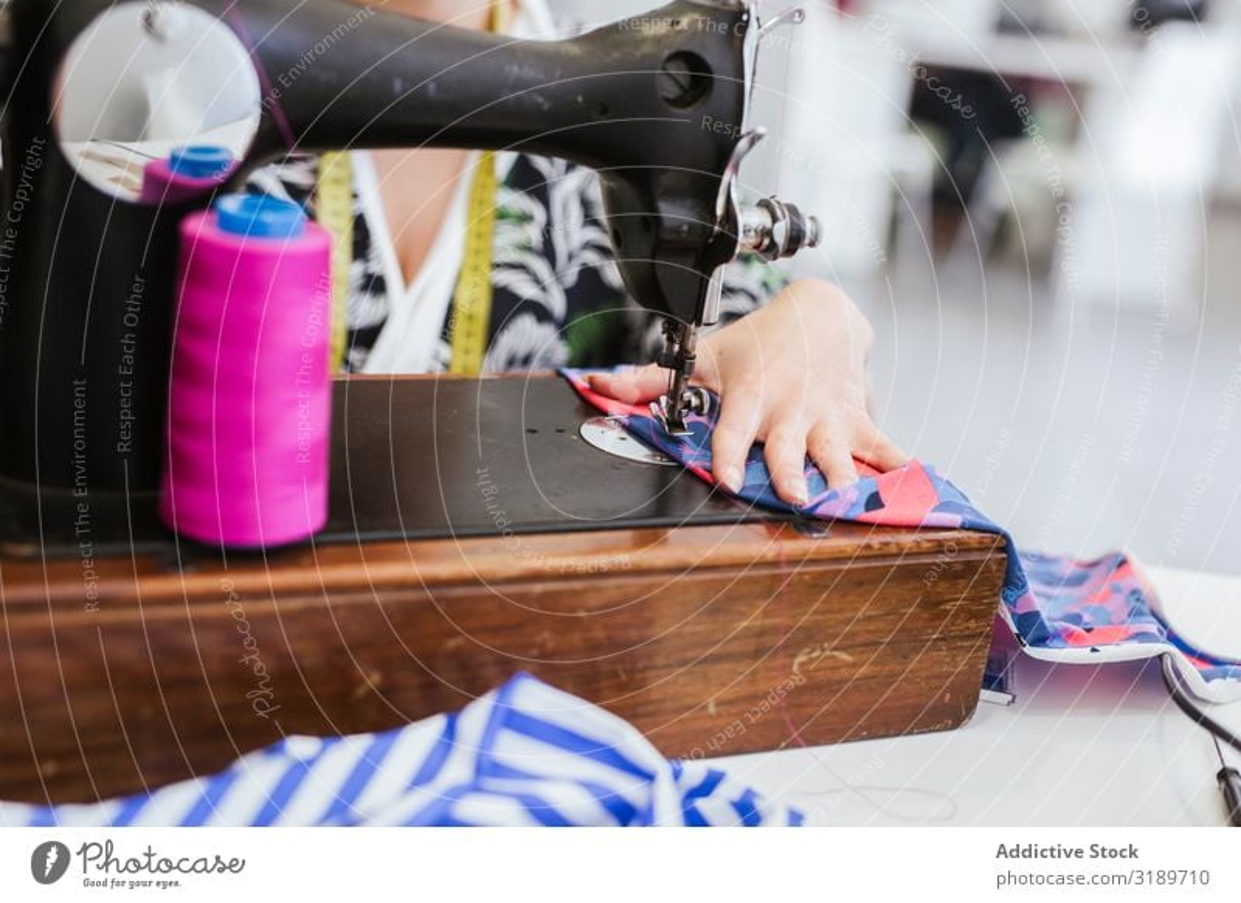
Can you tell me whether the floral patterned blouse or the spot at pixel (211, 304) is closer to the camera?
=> the spot at pixel (211, 304)
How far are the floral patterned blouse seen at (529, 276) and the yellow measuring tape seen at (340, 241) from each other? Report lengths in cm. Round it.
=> about 11 centimetres
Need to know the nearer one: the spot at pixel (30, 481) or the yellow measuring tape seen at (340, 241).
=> the spot at pixel (30, 481)
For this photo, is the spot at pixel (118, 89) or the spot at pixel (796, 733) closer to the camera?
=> the spot at pixel (118, 89)
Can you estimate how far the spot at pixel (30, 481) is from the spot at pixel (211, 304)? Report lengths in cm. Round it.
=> about 10 centimetres
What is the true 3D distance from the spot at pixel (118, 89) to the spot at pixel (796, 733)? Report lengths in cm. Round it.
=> about 35 centimetres
